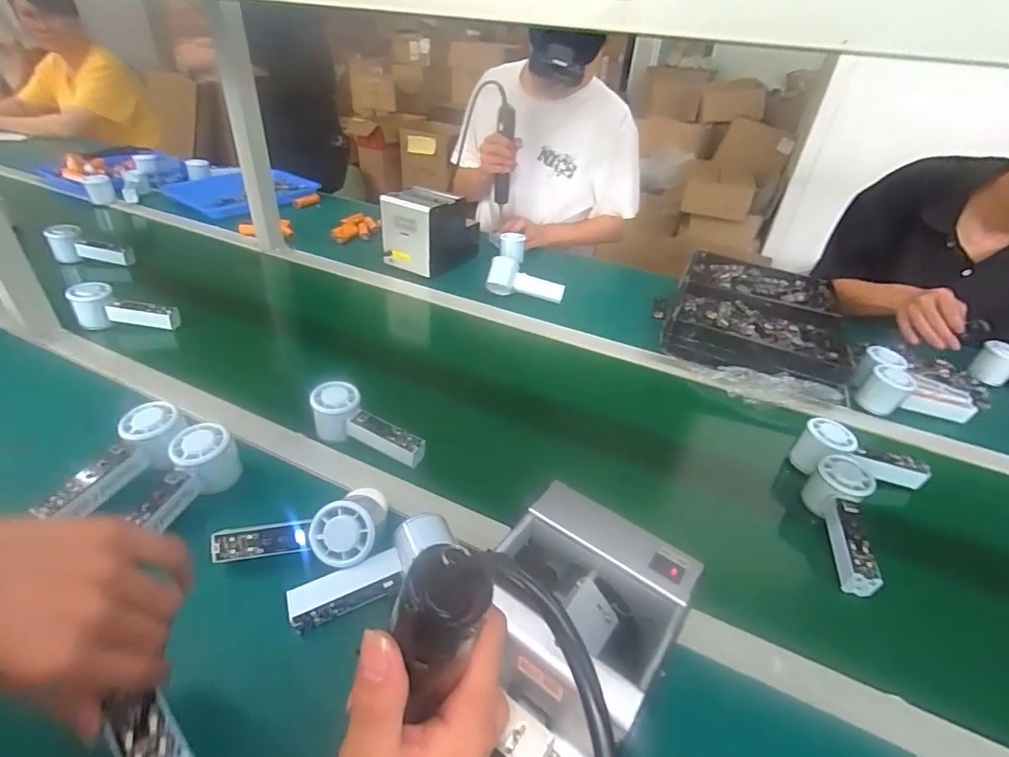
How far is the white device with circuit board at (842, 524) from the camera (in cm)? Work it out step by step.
Opposite edges: (837, 455), (847, 594)
Actual size ≈ 15.0 cm
Apparent size = sqrt((847 - 837)^2 + (594 - 455)^2) = 139 px
Focal length ≈ 490 px
Distance from the camera = focal length * actual size / apparent size = 490 * 15.0 / 139 = 52.9 cm
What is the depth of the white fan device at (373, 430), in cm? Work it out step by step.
Opposite edges: (309, 405), (424, 440)
Actual size ≈ 14.7 cm
Apparent size = sqrt((424 - 309)^2 + (440 - 405)^2) = 120 px
Distance from the camera = focal length * actual size / apparent size = 490 * 14.7 / 120 = 60.0 cm
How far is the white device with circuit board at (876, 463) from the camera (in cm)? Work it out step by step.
Opposite edges: (801, 434), (918, 489)
Actual size ≈ 16.5 cm
Apparent size = sqrt((918 - 801)^2 + (489 - 434)^2) = 129 px
Distance from the camera = focal length * actual size / apparent size = 490 * 16.5 / 129 = 62.7 cm
